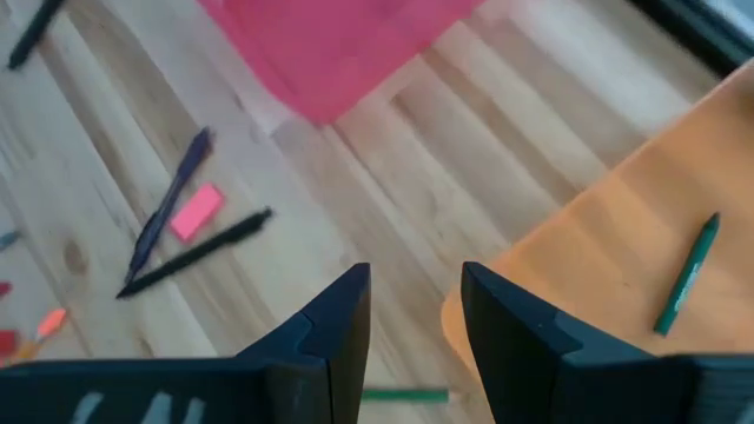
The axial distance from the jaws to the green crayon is 12.0 cm.
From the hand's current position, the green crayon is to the right.
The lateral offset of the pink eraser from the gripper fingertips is 16.2 cm to the left.
